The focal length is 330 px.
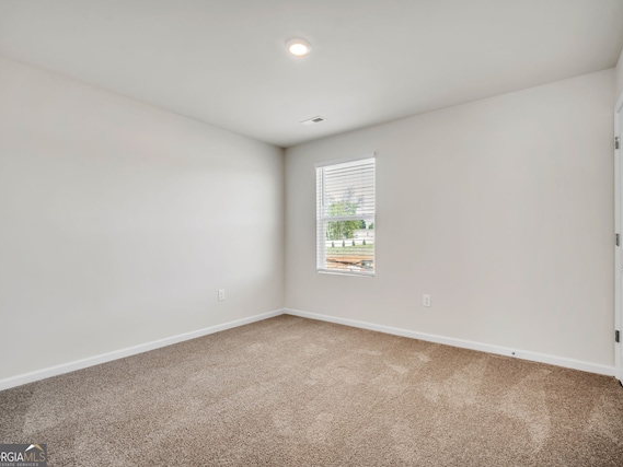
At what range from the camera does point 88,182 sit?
9.72ft

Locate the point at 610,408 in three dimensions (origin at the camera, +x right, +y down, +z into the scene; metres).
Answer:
(1.90, 1.11, 2.00)

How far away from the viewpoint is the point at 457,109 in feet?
10.7

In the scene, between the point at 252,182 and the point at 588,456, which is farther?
the point at 252,182

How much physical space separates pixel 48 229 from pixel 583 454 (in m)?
3.83

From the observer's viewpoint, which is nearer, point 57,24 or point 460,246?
point 57,24

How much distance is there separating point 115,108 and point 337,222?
268 cm

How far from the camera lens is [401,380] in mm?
2508

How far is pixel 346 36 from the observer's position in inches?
85.8

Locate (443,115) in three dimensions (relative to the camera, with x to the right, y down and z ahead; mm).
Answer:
(1373, -1222, 3340)

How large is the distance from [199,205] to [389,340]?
8.50 feet

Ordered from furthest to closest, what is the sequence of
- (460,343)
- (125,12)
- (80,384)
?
1. (460,343)
2. (80,384)
3. (125,12)

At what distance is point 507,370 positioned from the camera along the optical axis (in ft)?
8.63

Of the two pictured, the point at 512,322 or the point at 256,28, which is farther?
the point at 512,322

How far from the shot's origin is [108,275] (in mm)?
3085

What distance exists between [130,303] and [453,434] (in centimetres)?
294

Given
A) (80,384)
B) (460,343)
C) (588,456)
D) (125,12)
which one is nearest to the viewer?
(588,456)

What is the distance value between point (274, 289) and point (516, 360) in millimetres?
3033

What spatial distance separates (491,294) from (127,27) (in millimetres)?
3557

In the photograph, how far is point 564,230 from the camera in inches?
105

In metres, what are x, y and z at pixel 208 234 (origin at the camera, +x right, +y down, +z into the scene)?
(-1.20, 0.01, 3.92)

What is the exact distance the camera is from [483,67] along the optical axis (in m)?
2.52

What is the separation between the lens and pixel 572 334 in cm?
263
